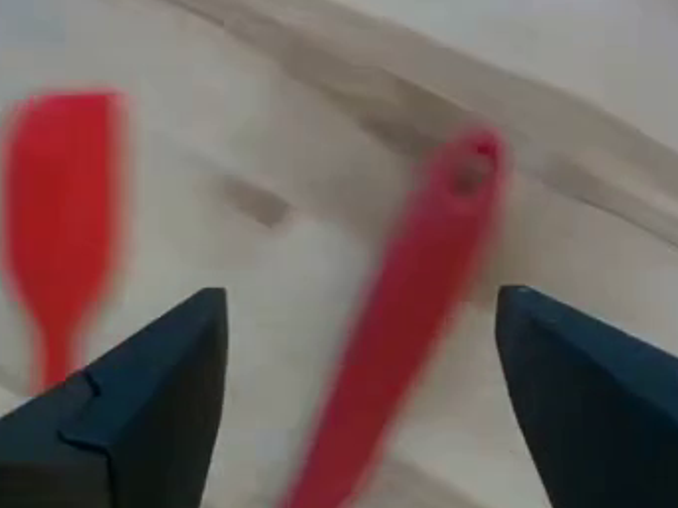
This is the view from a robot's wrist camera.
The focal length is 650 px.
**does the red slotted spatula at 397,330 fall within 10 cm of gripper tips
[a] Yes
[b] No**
a

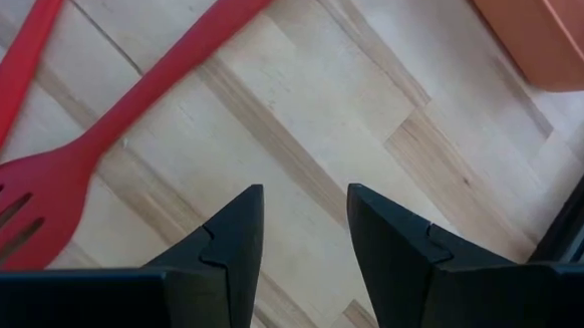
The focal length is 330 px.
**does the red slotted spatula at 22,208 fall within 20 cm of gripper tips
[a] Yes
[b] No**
a

